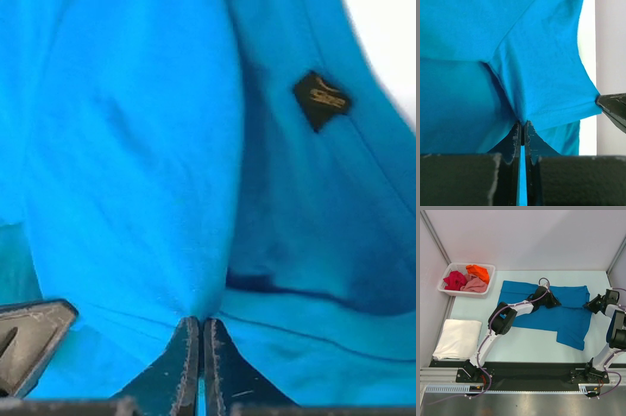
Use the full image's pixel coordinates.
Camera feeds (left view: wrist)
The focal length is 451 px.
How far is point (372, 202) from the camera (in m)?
0.162
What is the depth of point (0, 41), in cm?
26.7
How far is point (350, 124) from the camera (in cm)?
15.5
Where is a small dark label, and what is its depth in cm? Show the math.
Position in the image: (320, 99)
Edge pixels: (307, 74), (333, 116)
Apparent size = sqrt((333 - 307)^2 + (116 - 74)^2) = 49 px
Real size: about 1.8 cm
Distance = focal length * real size / apparent size = 451 * 1.8 / 49 = 16.6 cm
